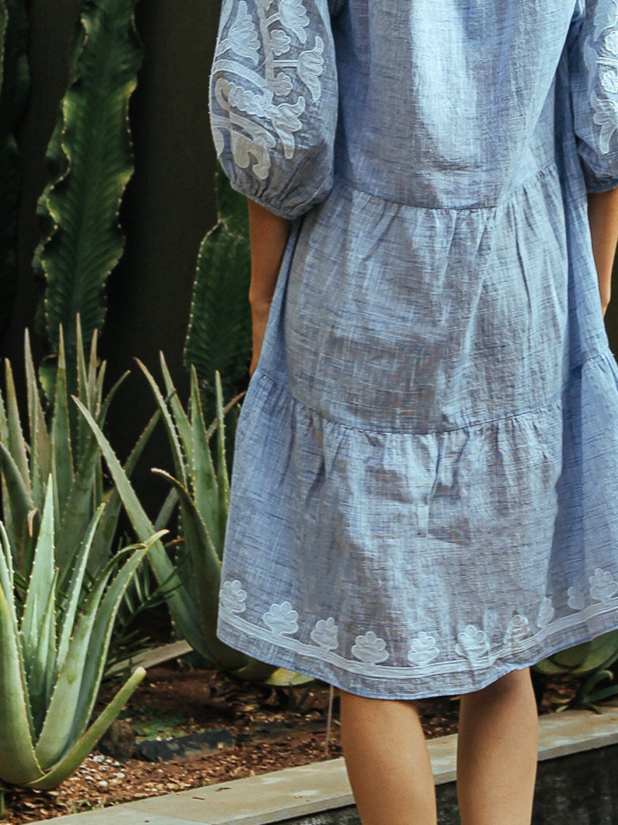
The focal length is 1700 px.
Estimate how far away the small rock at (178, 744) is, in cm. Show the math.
Edges: (133, 753), (234, 739)
Physical size ≈ 17.3 cm
Size in the image = √((234 − 133)² + (753 − 739)²) = 102 px
Distance from the camera = focal length × physical size ÷ size in the image = 1700 × 17.3 ÷ 102 = 288.3 cm
